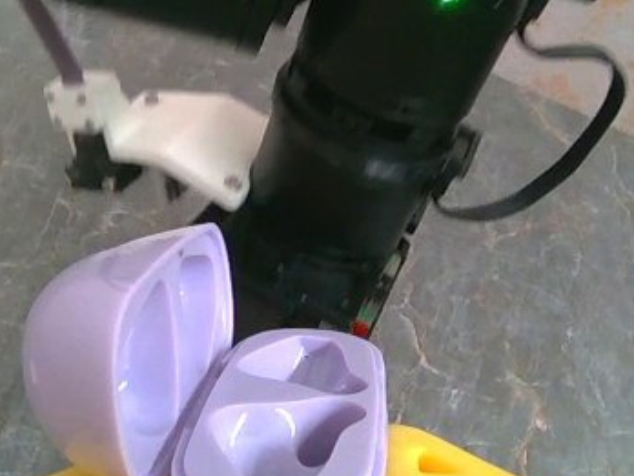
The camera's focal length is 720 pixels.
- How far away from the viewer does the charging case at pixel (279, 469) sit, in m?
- approx. 0.08 metres
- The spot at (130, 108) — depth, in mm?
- approx. 251 millimetres
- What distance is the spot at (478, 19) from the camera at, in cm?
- approx. 18 centimetres
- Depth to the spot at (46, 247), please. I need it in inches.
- approx. 15 inches
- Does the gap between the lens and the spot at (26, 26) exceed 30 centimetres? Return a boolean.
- true
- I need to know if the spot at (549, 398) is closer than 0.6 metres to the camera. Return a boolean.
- true
